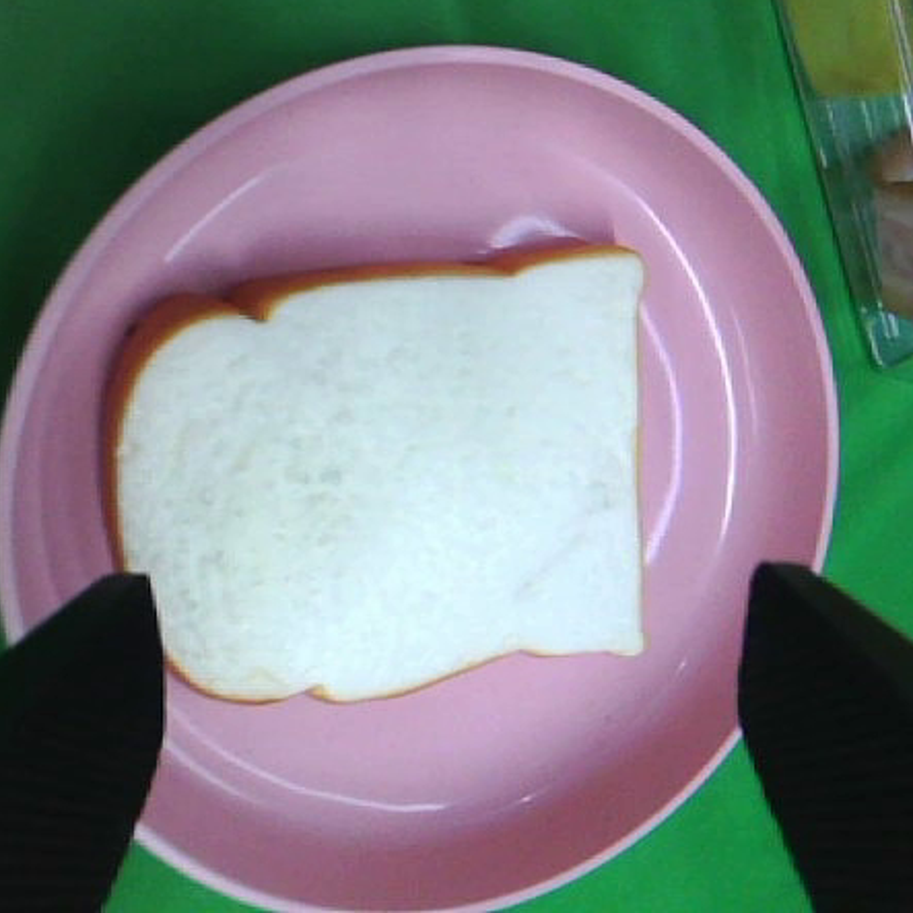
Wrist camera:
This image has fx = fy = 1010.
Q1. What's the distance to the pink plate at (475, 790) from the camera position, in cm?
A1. Somewhere near 26.9cm.

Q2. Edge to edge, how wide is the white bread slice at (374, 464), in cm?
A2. It measures about 12.6cm.

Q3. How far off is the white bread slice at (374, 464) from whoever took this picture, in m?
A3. It's 0.231m away.

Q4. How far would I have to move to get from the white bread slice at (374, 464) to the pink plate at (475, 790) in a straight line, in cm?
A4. I'd say 10.0cm.

